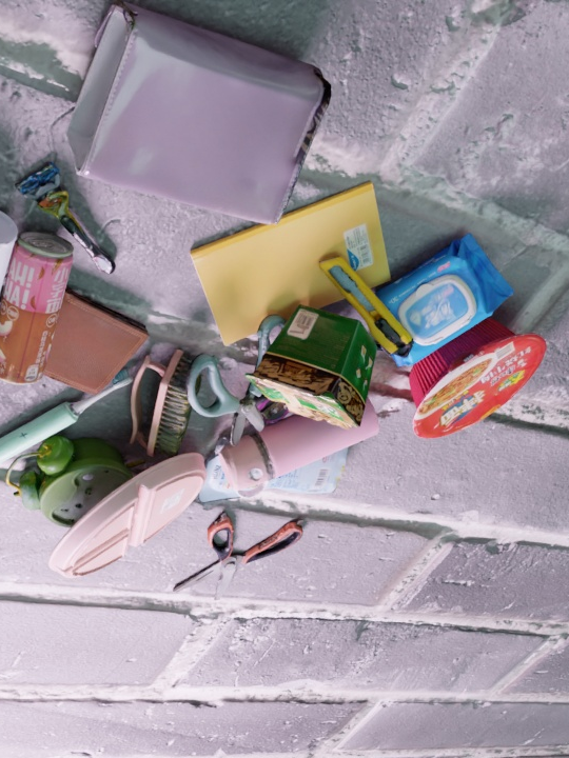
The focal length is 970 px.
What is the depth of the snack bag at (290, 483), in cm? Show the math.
Edges: (206, 478), (342, 472)
Real size across the view ≈ 18.1 cm
Apparent size = sqrt((342 - 206)^2 + (478 - 472)^2) = 136 px
Depth = focal length * real size / apparent size = 970 * 18.1 / 136 = 129.1 cm
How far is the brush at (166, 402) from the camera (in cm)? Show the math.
Edges: (175, 348), (169, 456)
Real size across the view ≈ 12.6 cm
Apparent size = sqrt((175 - 169)^2 + (456 - 348)^2) = 108 px
Depth = focal length * real size / apparent size = 970 * 12.6 / 108 = 113.2 cm
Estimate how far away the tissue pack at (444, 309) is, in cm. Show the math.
Edges: (392, 357), (507, 282)
Real size across the view ≈ 15.7 cm
Apparent size = sqrt((507 - 392)^2 + (357 - 282)^2) = 137 px
Depth = focal length * real size / apparent size = 970 * 15.7 / 137 = 111.2 cm
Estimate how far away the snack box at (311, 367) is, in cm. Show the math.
Edges: (246, 374), (365, 409)
Real size across the view ≈ 13.9 cm
Apparent size = sqrt((365 - 246)^2 + (409 - 374)^2) = 124 px
Depth = focal length * real size / apparent size = 970 * 13.9 / 124 = 108.7 cm
